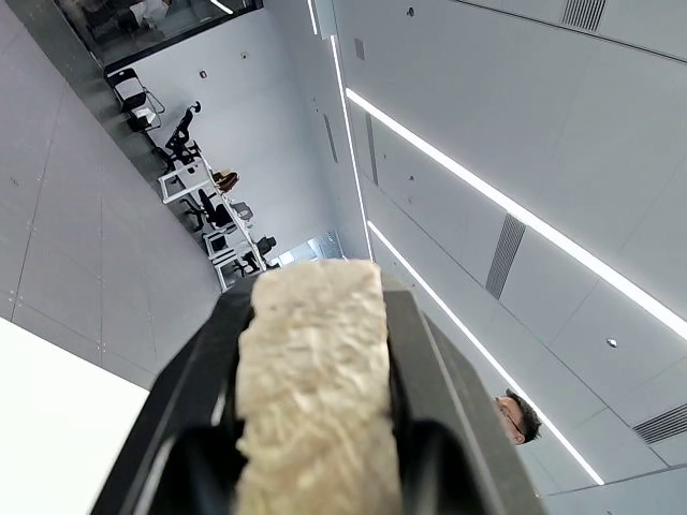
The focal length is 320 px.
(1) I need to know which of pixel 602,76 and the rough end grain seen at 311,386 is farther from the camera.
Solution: pixel 602,76
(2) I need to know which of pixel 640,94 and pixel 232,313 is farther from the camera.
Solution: pixel 640,94
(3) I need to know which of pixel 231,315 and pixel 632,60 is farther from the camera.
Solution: pixel 632,60
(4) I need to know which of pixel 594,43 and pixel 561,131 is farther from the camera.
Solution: pixel 561,131
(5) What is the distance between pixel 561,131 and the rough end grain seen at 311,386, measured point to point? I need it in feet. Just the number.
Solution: 7.5
